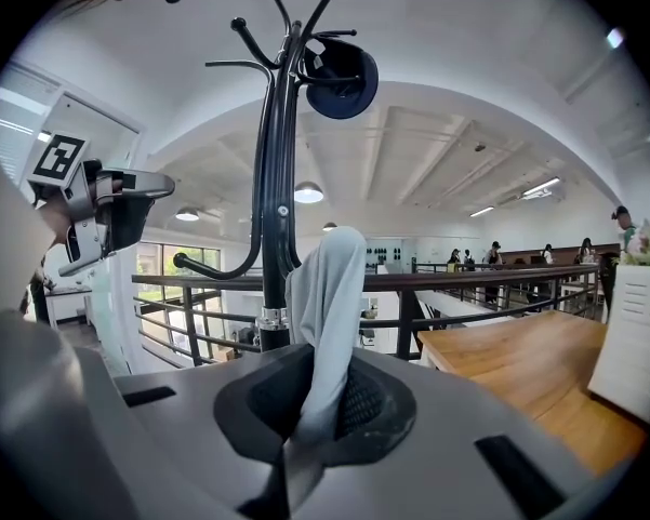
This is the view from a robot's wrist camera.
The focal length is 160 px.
camera depth of the black rack @ x=268, y=200 ... 18 cm
lens-to-pixel x=361, y=148 distance ... 317 cm
pixel x=426, y=136 to pixel x=282, y=165 depth separation ... 207 cm
